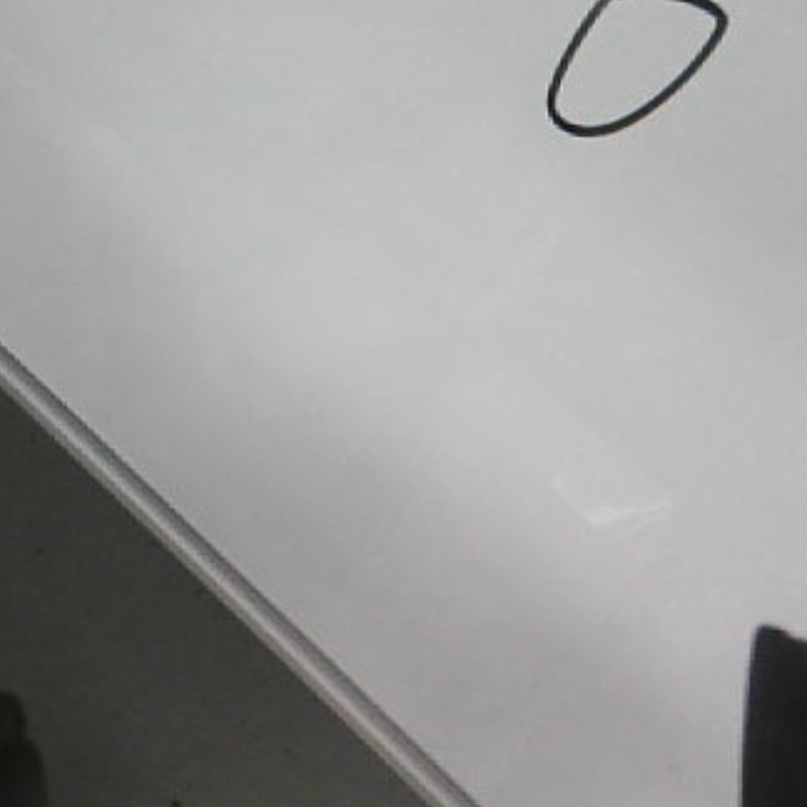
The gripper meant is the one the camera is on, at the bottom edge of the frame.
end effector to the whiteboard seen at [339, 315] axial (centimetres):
29.7
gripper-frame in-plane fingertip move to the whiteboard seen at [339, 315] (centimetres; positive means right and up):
-1.8, -3.4
